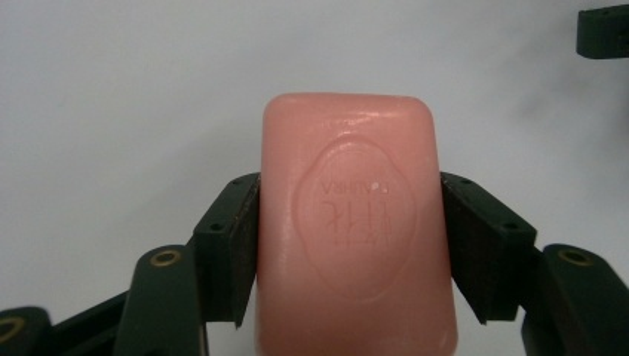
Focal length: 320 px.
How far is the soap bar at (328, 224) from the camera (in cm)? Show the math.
True size ≈ 4.8 cm
Opposite edges: (260, 224), (444, 224)
Size in the image = 444 - 260 = 184 px
Distance = focal length × true size / size in the image = 320 × 4.8 / 184 = 8.3 cm
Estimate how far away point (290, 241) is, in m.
0.079
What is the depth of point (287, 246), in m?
0.079
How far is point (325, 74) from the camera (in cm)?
19.5
